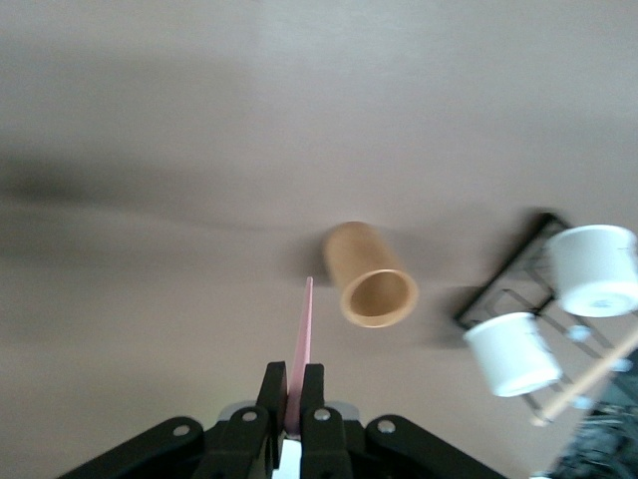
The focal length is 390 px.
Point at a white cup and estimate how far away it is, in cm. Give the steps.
Position in the image: (514, 358)
Edges: (494, 318), (532, 391)
Size in pixels = √((532 − 494)² + (391 − 318)²) = 82 px
Physical size ≈ 10.1 cm
Depth = focal length × physical size / size in pixels = 390 × 10.1 / 82 = 48.0 cm
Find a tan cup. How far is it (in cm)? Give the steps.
Position in the image: (380, 293)
Edges: (332, 231), (395, 322)
Size in pixels = √((395 − 332)² + (322 − 231)²) = 111 px
Physical size ≈ 14.4 cm
Depth = focal length × physical size / size in pixels = 390 × 14.4 / 111 = 50.6 cm
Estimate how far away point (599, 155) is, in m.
0.539
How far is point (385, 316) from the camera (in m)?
0.453
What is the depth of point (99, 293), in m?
0.505
